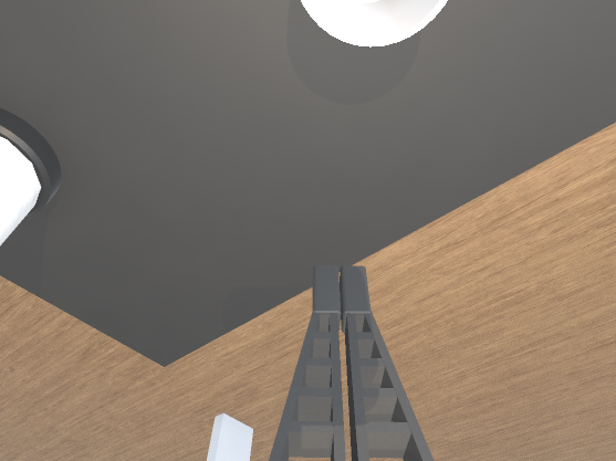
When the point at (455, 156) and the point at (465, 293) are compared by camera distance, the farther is the point at (465, 293).
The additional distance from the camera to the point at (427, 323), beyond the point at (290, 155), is 153.1 cm.
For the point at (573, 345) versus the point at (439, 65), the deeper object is the point at (573, 345).
